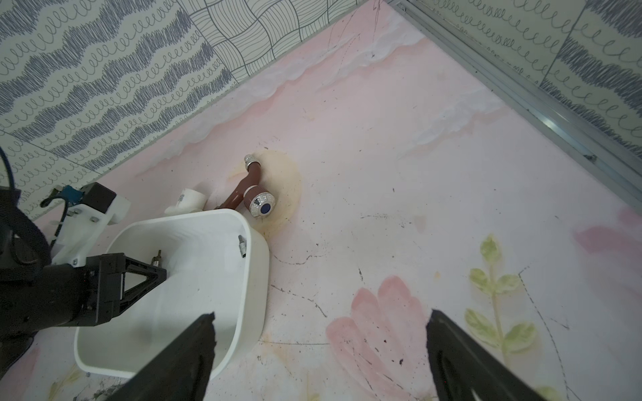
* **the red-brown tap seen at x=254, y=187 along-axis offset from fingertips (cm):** 22.3
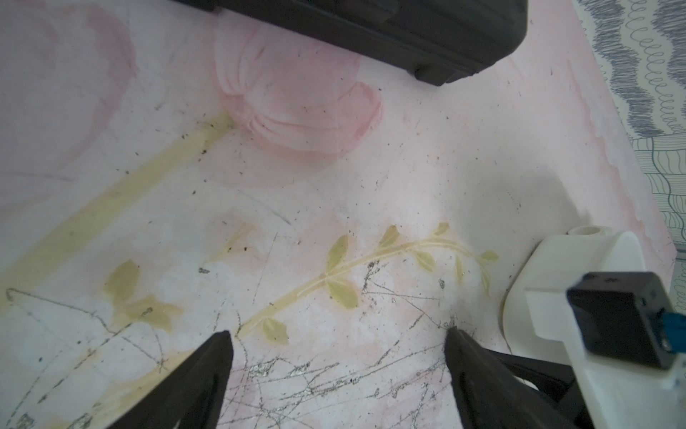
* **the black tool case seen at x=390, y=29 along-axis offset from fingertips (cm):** 9.9
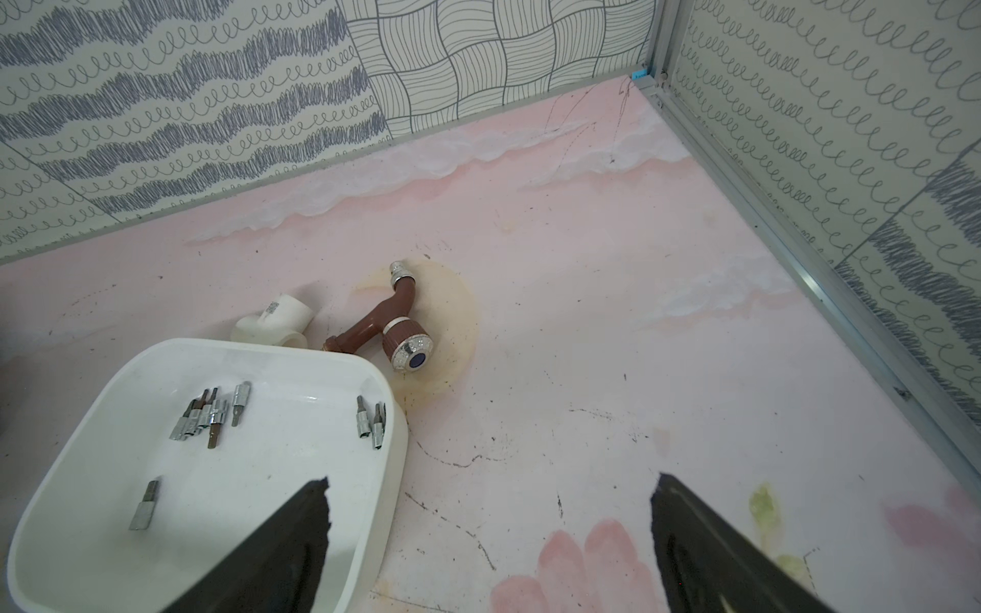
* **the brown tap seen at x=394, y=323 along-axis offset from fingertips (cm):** 19.3
